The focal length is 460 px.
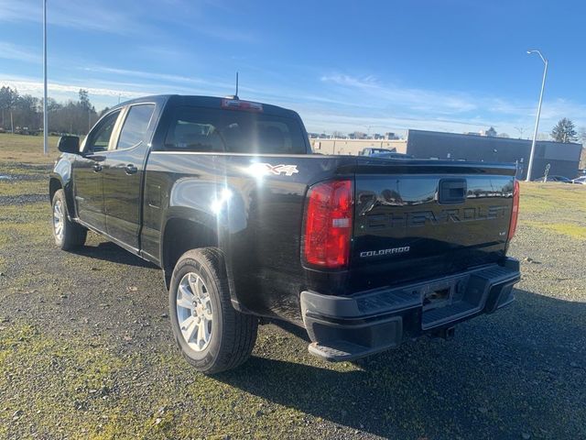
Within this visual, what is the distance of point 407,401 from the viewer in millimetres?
3092

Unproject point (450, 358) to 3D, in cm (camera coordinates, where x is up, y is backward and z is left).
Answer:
(-112, -375, -128)

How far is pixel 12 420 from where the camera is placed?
8.68 feet

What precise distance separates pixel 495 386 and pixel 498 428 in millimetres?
537

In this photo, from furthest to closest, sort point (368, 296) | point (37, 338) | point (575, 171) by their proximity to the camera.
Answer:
point (575, 171)
point (37, 338)
point (368, 296)

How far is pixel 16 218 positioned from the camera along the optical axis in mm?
8125

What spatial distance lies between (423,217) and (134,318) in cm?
275

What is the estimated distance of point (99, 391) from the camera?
298 cm

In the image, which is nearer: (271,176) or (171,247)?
(271,176)

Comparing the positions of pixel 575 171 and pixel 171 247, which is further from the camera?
pixel 575 171

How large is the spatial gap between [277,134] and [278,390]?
8.93ft

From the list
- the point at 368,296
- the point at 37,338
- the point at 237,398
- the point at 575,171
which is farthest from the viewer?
the point at 575,171

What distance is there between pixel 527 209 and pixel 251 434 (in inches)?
550

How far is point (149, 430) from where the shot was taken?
2637 millimetres

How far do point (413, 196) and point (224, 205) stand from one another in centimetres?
116

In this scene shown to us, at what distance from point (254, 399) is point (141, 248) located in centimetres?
185

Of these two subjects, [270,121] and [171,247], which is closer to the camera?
[171,247]

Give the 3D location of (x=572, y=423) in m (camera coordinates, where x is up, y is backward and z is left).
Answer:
(-1.30, -2.95, -1.78)

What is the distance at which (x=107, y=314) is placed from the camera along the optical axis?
165 inches

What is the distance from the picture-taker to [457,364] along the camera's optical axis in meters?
3.66

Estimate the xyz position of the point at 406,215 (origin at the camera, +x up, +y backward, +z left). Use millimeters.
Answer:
(24, -2682, -660)

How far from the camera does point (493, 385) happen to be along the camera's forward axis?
3.37 m

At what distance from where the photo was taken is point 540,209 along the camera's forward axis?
14609 mm
